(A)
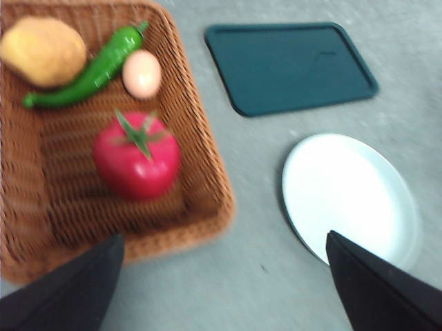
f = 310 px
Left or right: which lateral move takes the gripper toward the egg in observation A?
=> left
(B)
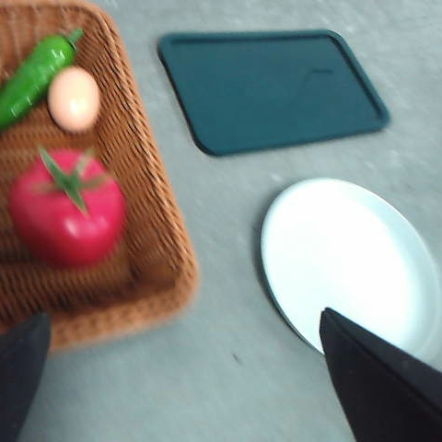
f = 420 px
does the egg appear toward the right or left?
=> left
